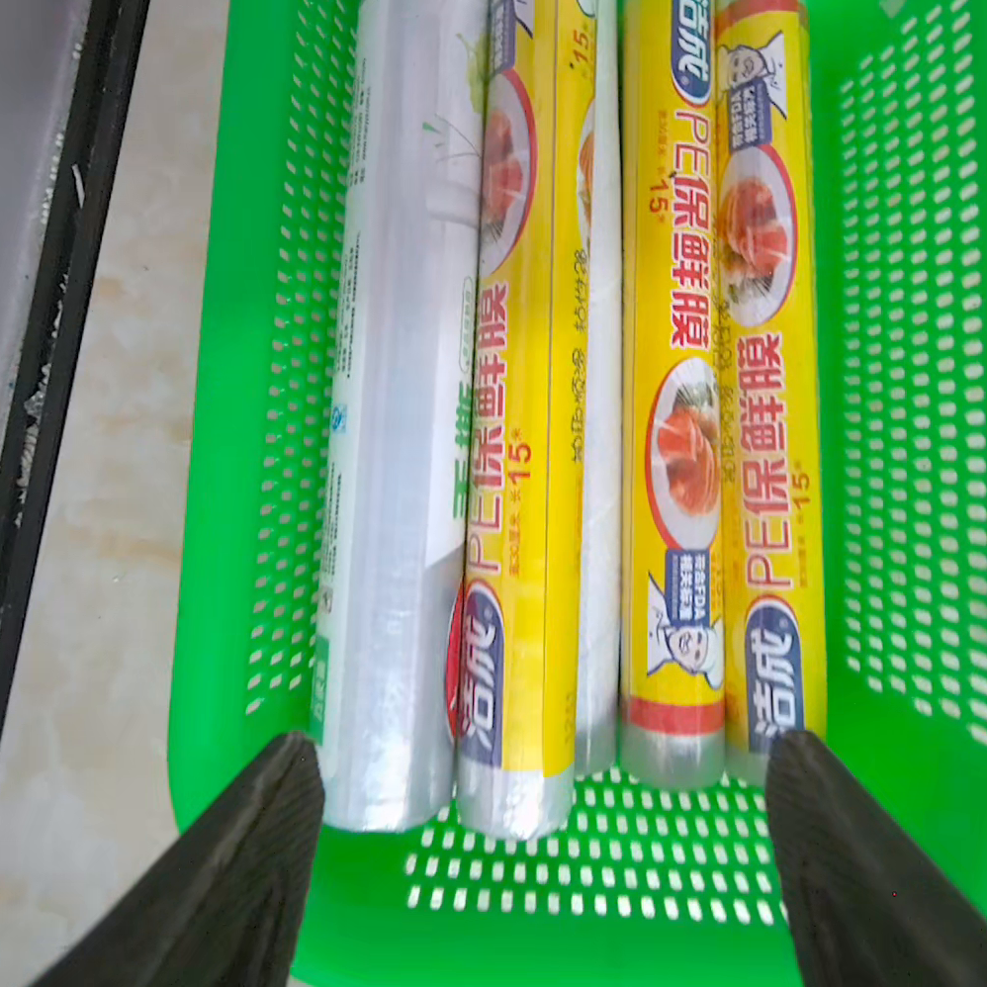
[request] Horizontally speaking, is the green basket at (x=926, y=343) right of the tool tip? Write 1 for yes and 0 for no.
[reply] 1
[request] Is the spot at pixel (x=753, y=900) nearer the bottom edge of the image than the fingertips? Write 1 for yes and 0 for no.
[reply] 1
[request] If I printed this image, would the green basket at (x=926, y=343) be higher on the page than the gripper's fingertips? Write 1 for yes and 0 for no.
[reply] 1
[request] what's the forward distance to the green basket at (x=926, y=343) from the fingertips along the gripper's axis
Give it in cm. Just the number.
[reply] 15.9
